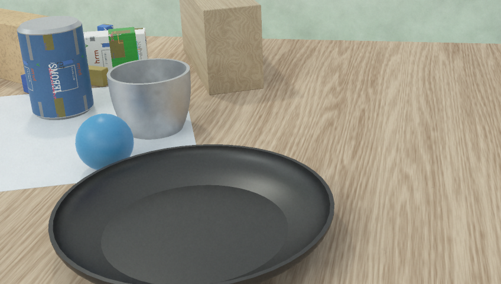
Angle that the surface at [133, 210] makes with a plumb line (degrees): 90
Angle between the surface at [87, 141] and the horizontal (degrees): 65
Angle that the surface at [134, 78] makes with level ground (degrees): 86
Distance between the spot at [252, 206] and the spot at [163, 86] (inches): 7
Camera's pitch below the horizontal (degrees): 24
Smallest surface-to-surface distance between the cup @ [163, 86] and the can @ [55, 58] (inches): 2
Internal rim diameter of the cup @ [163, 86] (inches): 3
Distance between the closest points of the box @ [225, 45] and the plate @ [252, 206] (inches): 8
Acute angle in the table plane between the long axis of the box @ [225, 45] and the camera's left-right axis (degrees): 76
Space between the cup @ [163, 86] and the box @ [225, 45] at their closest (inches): 3
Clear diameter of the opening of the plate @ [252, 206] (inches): 9
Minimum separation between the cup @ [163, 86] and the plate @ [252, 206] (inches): 3
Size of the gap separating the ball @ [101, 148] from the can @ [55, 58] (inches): 5
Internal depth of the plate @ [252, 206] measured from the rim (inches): 1
